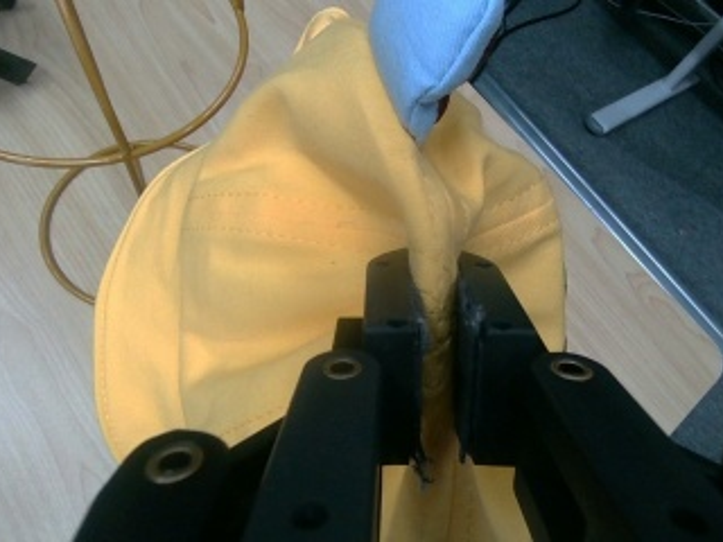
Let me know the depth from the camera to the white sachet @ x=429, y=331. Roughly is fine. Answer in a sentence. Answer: I can't find the white sachet in this picture.
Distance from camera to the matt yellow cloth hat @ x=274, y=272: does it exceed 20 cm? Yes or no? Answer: No
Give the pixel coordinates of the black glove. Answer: No black glove in view, so I can't say.
